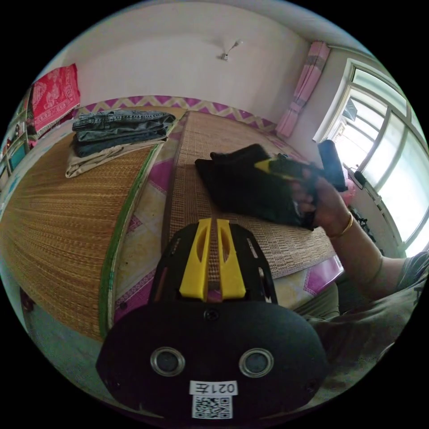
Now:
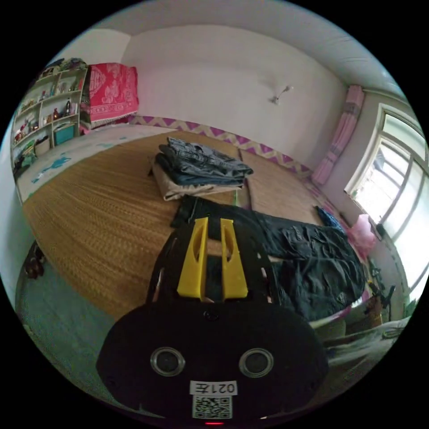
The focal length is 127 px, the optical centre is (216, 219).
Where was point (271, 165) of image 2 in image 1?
[225, 121]
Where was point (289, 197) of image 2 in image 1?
[241, 146]
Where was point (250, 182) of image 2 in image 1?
[184, 135]
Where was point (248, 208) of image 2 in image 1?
[172, 160]
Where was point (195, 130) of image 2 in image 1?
[140, 103]
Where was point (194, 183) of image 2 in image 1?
[99, 149]
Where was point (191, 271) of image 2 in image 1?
on the gripper
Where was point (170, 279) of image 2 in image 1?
on the gripper
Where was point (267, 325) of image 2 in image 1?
on the gripper
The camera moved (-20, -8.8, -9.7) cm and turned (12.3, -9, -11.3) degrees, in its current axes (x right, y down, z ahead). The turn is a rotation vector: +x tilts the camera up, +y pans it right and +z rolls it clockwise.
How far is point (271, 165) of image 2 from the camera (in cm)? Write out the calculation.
Match in image 1: (225, 121)
Lens distortion: too large to triangulate
Depth by eye ≈ 144.8 cm
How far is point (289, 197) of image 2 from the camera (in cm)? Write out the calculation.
Match in image 1: (241, 146)
Lens distortion: too large to triangulate
Depth by eye ≈ 84.2 cm
